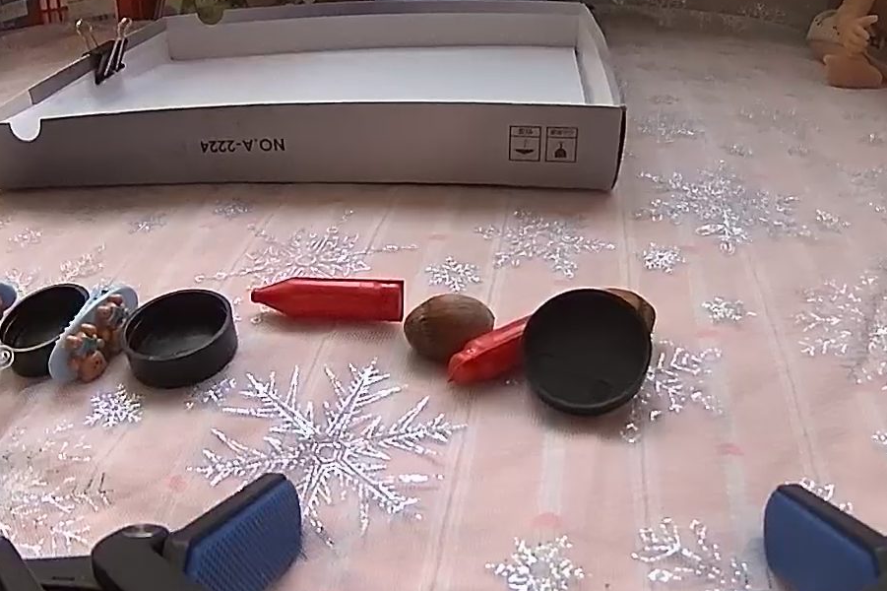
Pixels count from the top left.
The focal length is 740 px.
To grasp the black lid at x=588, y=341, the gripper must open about 3.2 cm.
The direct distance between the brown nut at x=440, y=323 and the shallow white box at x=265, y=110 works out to 13.2 cm.
